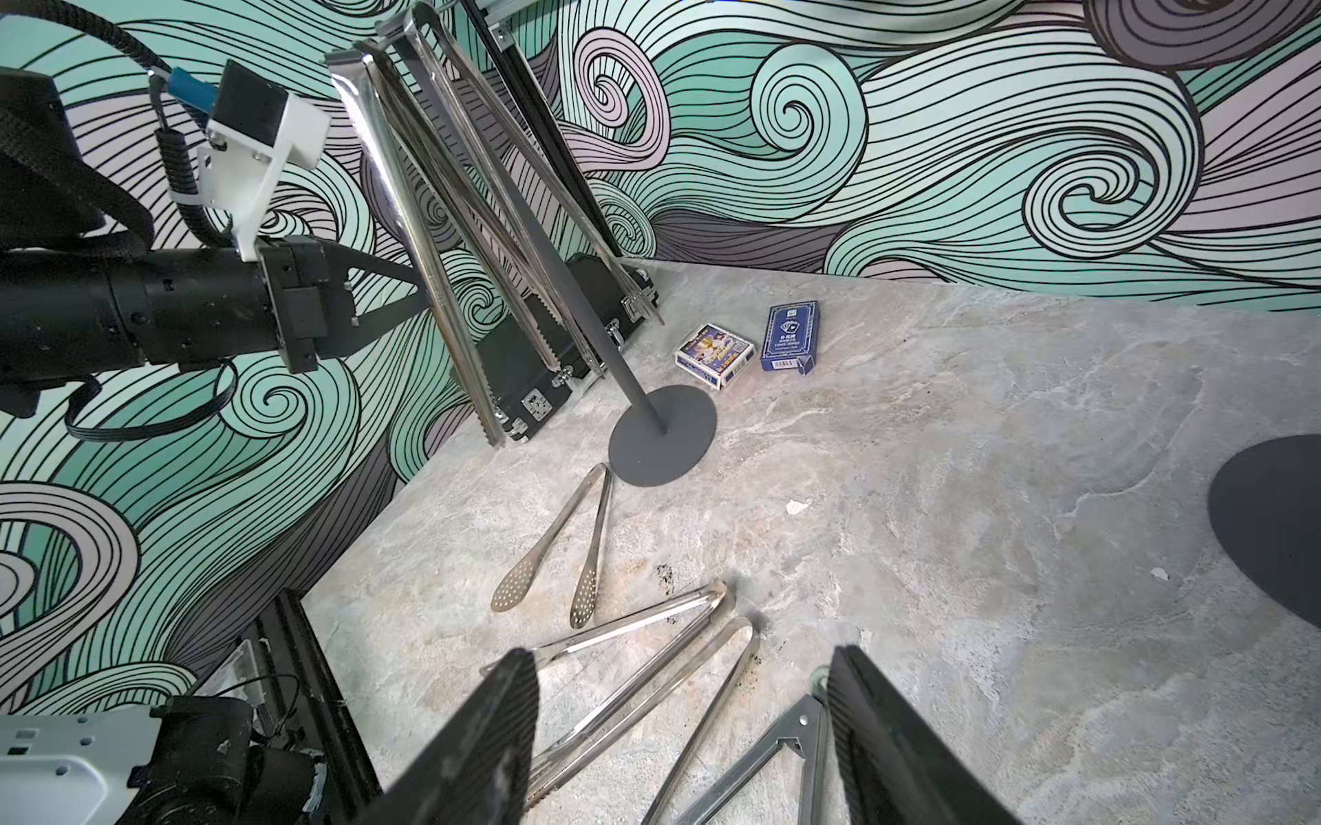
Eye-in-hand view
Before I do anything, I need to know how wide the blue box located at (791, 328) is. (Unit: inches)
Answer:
I'd put it at 2.4 in.
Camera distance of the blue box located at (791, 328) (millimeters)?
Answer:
I'd estimate 578 mm.
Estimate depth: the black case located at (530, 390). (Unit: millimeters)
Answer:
Estimated at 648 mm.
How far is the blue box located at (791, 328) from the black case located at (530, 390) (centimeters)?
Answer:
That's roughly 36.1 cm.
